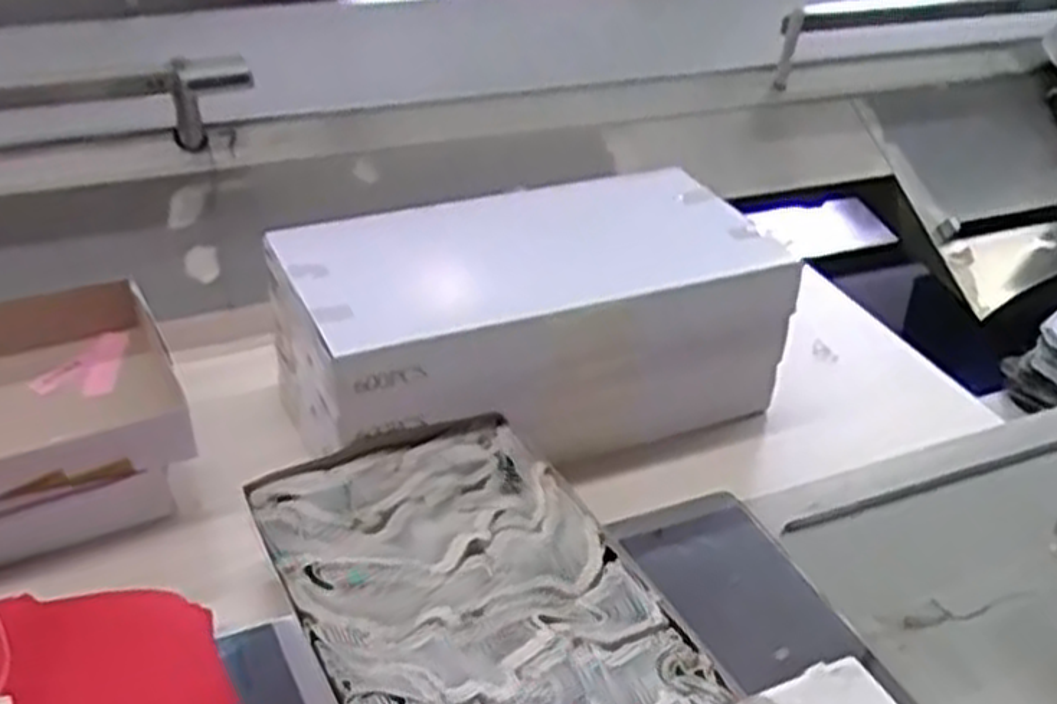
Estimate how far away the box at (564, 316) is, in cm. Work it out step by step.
Edges: (278, 363), (800, 289)
Real span ~ 35.3 cm
Span in the image = sqrt((800 - 278)**2 + (363 - 289)**2) = 527 px
Focal length ~ 1090 px
Depth = focal length * real span / span in the image = 1090 * 35.3 / 527 = 73.0 cm
